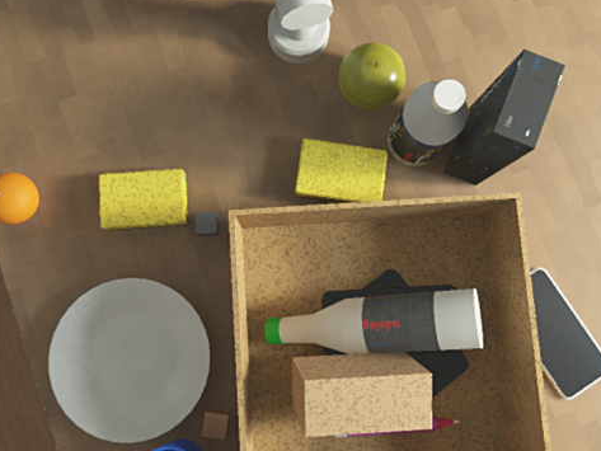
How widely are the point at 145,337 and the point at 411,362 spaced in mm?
305

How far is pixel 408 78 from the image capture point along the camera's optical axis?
0.793m

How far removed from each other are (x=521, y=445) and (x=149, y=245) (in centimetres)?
47.2

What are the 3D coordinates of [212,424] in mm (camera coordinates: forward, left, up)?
(711, 98, -221)

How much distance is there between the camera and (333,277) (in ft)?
2.484

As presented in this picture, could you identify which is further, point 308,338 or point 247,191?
point 247,191

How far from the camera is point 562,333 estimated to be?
75.0 cm

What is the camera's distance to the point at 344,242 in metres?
0.763

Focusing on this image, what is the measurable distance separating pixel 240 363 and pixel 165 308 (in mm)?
154

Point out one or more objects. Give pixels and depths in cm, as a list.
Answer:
- sponge (142, 200): 73.8 cm
- bottle (388, 324): 65.7 cm
- box (506, 118): 59.4 cm
- block (216, 423): 71.1 cm

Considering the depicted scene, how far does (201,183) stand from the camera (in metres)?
0.770

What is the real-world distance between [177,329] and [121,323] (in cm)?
6.7

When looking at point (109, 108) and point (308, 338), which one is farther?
point (109, 108)

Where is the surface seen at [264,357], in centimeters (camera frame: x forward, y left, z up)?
(74.4, 4.2, -15.4)

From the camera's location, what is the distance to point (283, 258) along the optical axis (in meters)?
0.759

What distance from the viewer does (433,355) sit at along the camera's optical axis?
0.741 m

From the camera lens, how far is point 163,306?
74.0 centimetres
